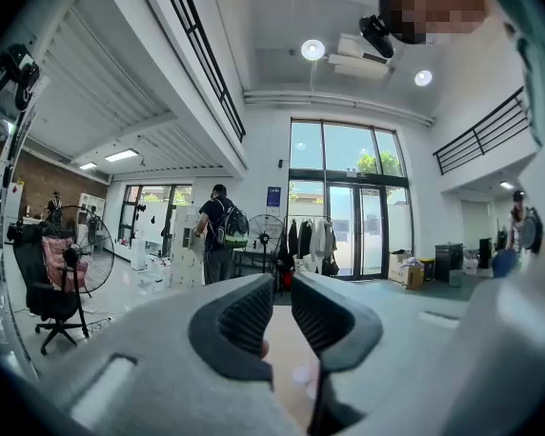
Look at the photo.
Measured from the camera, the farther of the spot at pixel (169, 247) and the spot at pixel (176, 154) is the spot at pixel (169, 247).
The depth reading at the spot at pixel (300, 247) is 2.67 m.
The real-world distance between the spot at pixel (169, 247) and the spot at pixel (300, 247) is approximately 3.53 m.
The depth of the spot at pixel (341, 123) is 3.38 m.
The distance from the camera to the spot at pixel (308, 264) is 2.80 m.
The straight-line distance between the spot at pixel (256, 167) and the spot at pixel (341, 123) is 2.86 m.
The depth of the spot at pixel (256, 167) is 3.23 m.
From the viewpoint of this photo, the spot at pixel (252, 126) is 3.39 m away.
